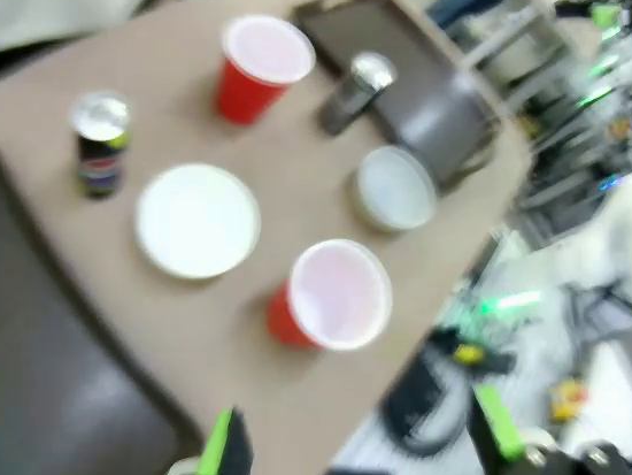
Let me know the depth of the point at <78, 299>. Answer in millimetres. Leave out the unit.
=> 335
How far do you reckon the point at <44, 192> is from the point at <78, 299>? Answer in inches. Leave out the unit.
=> 4.8
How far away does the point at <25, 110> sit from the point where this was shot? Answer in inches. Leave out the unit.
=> 14.7
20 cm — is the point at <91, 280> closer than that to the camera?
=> no
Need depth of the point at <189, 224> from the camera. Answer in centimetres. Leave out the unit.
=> 38.9
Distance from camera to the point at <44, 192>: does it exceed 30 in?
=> no
